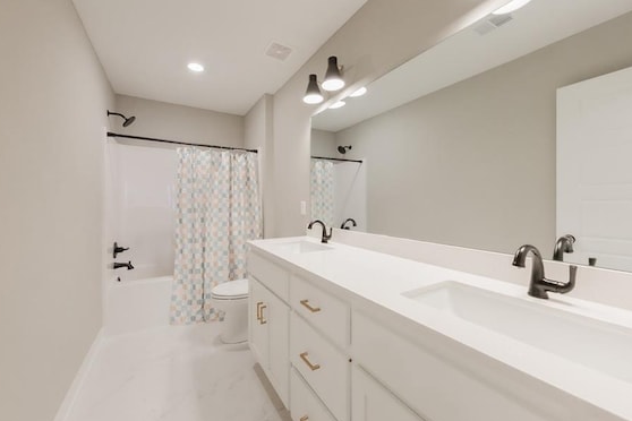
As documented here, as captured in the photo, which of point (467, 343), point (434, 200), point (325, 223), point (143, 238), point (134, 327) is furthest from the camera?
point (143, 238)

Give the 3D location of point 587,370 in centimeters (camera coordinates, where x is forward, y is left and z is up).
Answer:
(45, -46, -27)

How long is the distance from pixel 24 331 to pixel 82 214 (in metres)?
0.95

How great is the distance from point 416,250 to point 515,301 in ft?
1.88

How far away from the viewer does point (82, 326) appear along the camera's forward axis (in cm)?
184

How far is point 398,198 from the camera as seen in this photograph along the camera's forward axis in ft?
4.86

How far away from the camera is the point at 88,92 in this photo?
2013 mm

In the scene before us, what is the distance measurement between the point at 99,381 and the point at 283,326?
1.37 m

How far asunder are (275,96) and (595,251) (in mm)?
2670

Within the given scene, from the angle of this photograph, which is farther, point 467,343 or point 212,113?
point 212,113

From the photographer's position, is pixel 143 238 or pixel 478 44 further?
pixel 143 238

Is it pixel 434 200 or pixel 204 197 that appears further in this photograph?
pixel 204 197

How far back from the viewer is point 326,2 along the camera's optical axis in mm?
1614

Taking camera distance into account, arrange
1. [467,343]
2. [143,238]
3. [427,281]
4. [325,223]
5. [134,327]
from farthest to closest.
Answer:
[143,238] > [134,327] > [325,223] > [427,281] > [467,343]

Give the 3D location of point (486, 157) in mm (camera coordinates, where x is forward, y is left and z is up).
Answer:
(1090, -692, 212)

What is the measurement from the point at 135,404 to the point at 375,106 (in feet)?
7.09

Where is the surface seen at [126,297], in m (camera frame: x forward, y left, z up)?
(2.50, 1.66, -0.76)

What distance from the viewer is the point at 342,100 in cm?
181

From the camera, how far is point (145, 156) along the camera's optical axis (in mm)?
3155

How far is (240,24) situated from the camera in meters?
1.83

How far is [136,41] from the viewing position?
2.05m

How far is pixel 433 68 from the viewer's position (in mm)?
1262

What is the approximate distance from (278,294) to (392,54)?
138cm
